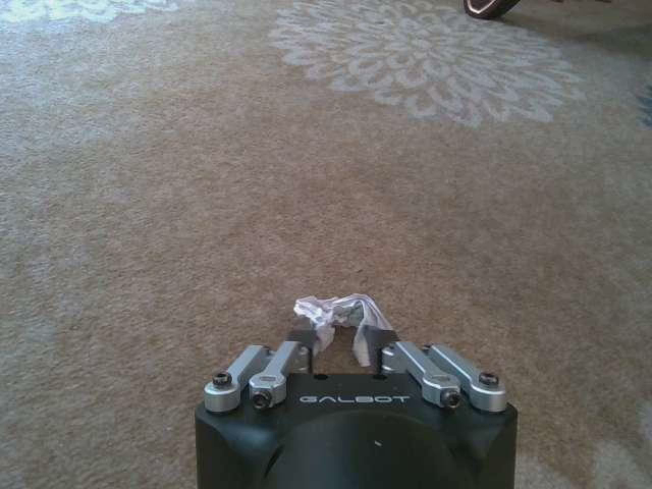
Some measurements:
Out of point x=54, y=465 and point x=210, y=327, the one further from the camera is point x=210, y=327.
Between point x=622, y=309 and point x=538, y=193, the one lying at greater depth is point x=538, y=193.
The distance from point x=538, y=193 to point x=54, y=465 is 396 mm.
